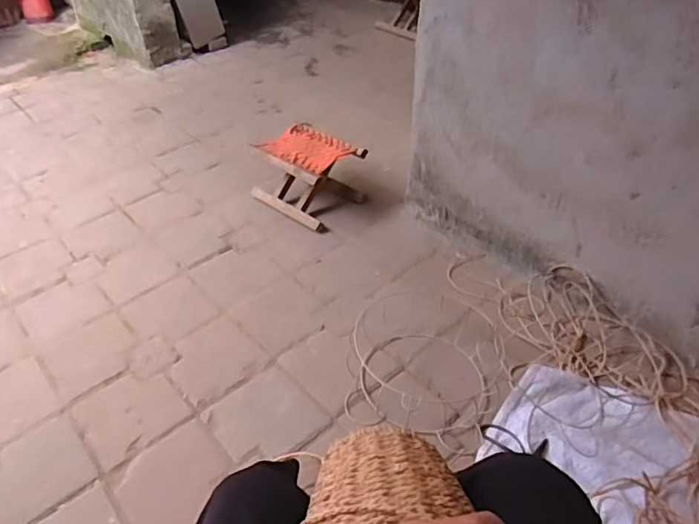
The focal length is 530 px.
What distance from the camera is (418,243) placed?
154.0 cm

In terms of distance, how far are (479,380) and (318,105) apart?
143.1 cm

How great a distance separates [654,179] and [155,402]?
108.4cm

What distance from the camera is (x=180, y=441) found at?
40.24 inches

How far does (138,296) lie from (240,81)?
4.543ft

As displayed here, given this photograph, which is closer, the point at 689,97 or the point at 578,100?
the point at 689,97

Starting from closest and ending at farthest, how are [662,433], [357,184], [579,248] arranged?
[662,433] < [579,248] < [357,184]

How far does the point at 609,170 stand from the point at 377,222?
0.648 meters

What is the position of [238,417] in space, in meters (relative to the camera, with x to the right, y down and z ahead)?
(-0.225, 0.315, 1.059)

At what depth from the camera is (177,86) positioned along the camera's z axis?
2.361 m

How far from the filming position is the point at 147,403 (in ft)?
3.558

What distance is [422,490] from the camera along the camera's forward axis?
425 mm

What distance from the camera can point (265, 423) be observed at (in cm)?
104.8

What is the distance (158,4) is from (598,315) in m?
2.285

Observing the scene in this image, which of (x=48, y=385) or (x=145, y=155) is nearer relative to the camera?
(x=48, y=385)

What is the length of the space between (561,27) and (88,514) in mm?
1245

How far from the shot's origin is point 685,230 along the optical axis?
1.081 m

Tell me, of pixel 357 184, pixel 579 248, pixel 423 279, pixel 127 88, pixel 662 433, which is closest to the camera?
pixel 662 433

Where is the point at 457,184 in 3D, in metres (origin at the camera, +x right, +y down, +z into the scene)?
(0.282, -0.206, 1.444)

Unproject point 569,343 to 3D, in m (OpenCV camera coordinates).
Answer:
(0.495, 0.185, 1.256)

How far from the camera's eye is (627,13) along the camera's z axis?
950 millimetres

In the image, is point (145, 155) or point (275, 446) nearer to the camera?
point (275, 446)

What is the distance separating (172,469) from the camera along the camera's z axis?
0.978m
